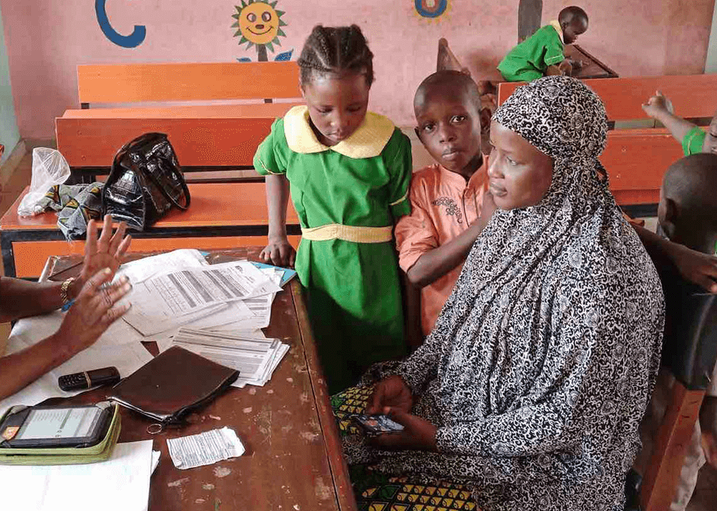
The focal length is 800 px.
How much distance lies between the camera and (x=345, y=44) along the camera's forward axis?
1.96 m

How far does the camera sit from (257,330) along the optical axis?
5.83ft

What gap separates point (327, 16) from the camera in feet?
20.6

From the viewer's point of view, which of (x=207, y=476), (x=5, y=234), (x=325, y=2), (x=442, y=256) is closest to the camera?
(x=207, y=476)

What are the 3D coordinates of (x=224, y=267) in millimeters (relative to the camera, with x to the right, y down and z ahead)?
(-352, 32, 2080)

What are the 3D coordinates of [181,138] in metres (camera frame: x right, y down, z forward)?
(-0.85, -0.56, 3.77)

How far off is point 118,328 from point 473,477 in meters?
0.81

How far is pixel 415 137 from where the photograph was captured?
652cm

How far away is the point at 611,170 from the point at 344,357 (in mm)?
1703

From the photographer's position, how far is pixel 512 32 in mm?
6525

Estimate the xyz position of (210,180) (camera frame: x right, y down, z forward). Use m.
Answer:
(-0.88, -0.45, 4.70)

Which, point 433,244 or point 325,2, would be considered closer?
point 433,244

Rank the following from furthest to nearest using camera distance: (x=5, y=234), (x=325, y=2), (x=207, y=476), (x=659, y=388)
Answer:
(x=325, y=2), (x=5, y=234), (x=659, y=388), (x=207, y=476)

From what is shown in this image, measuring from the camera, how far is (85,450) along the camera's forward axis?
4.13 feet

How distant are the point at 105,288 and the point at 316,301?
75 cm

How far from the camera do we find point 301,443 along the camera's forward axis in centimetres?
139

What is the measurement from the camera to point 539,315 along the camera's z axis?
160 centimetres

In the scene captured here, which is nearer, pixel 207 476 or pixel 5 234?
pixel 207 476

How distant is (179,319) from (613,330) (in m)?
0.91

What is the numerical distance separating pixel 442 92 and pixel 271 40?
4.55 m

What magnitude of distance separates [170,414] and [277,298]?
59 centimetres

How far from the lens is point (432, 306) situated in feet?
7.10

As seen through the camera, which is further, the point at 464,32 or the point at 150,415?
the point at 464,32
